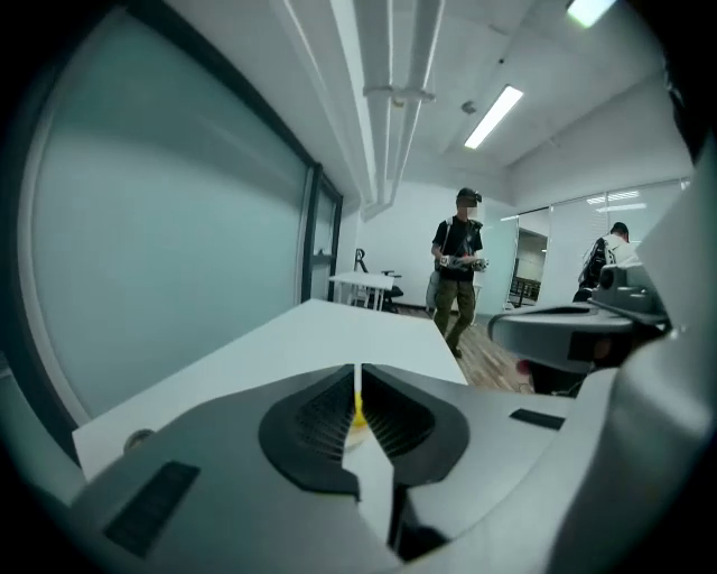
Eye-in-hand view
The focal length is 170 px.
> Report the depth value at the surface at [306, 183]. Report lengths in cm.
Looks like 122.5 centimetres.
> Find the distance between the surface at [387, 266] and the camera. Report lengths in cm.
Approximately 304.1 centimetres.
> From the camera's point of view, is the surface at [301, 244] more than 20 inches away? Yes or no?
Yes
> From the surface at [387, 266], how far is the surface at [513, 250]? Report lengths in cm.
~267.0 centimetres
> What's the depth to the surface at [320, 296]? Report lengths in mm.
2077 millimetres or so.
